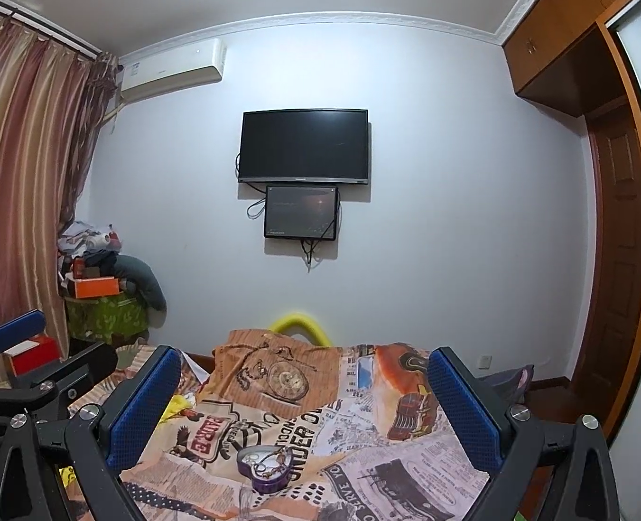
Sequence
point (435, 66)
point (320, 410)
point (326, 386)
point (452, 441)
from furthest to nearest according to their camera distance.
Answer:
point (435, 66), point (326, 386), point (320, 410), point (452, 441)

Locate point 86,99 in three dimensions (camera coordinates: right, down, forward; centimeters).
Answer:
(-171.3, -123.2, 140.4)

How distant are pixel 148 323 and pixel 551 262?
275.4 centimetres

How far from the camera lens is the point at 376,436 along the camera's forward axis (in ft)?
1.69

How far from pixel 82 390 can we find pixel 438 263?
166.7 centimetres

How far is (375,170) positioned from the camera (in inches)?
61.60

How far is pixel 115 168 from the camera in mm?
1718

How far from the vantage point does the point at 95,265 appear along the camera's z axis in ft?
4.34

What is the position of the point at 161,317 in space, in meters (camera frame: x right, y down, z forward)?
(-1.069, 0.383, 1.742)

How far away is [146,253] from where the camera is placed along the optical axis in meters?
1.72

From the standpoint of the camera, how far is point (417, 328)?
160.4 cm

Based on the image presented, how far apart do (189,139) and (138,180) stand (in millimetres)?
470

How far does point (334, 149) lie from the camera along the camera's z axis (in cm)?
150.7

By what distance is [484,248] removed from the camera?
1.53m

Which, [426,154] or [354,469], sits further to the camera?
[426,154]

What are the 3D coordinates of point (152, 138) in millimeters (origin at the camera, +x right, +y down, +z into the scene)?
(-1160, -869, 1679)

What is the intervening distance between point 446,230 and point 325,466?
1430mm

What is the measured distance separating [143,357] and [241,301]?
715mm

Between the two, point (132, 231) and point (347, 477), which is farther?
point (132, 231)

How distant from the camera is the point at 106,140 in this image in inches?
67.67

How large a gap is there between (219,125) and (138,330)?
141.2 cm

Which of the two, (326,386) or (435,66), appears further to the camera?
(435,66)

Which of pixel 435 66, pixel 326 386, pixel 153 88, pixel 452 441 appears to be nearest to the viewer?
pixel 452 441
